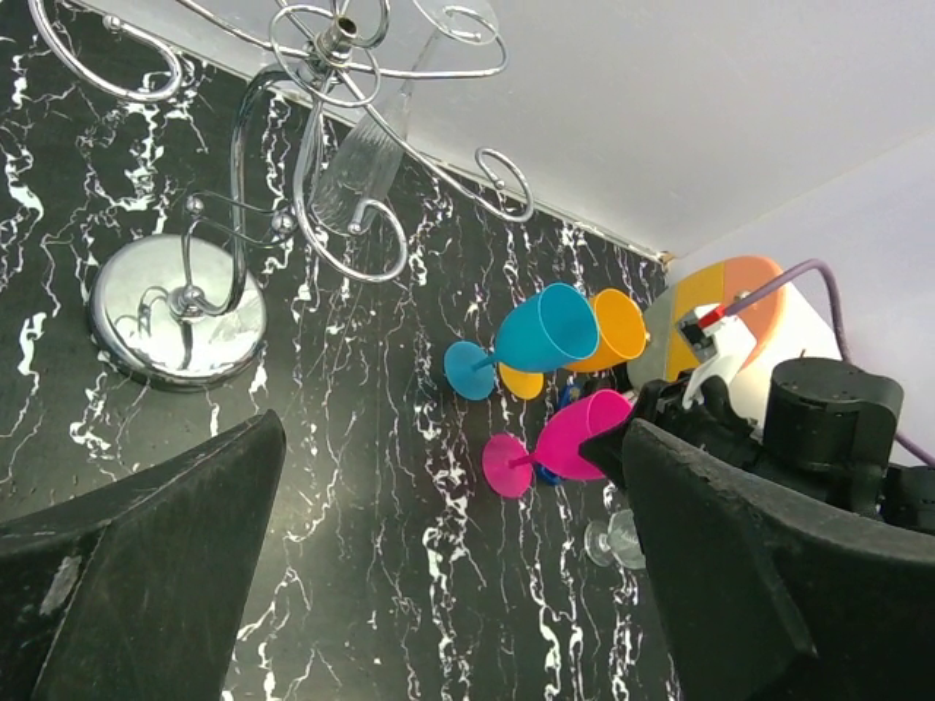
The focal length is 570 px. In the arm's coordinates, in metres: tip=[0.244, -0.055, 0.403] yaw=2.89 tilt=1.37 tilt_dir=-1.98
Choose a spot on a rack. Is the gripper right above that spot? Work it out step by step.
Rack: at (157, 322)
Spot straight below the gripper: (145, 555)
Error right in the picture ≈ -0.034 m (as if seen from straight overhead; perspective puts the point's pixel right of the landing spot)
Error up in the picture ≈ 0.181 m
Picture right, in the arm's axes = (cos(yaw), sin(yaw)) = (cos(2.89), sin(2.89)) = (-0.969, 0.249)
Picture up, in the arm's axes = (-sin(yaw), cos(yaw)) = (-0.249, -0.969)
Move = error right · picture right + error up · picture up = -0.034 · (-0.969, 0.249) + 0.181 · (-0.249, -0.969) = (-0.012, -0.184) m
Goal = tip + move = (0.244, -0.055) + (-0.012, -0.184) = (0.232, -0.239) m
Distance to move = √((-0.012)² + (-0.184)²) = 0.184 m
Lined up (within 0.02 m)? 0.184 ≥ 0.02, so no
